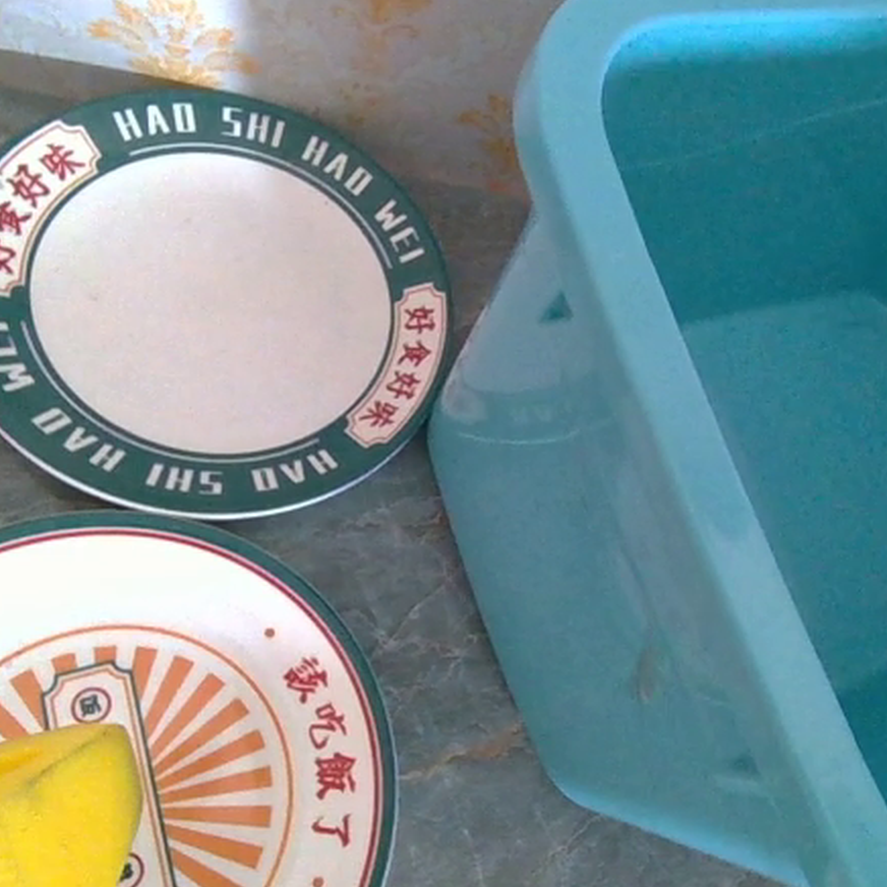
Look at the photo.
Question: Would tapping the green-rimmed plate at (198, 302) from the right move it closer to the middle of the image? Return JSON.
Answer: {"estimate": "no"}

Question: Is the pixel column number of the green-rimmed plate at (198, 302) lower than that of the image's centre column? Return JSON.
Answer: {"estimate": "yes"}

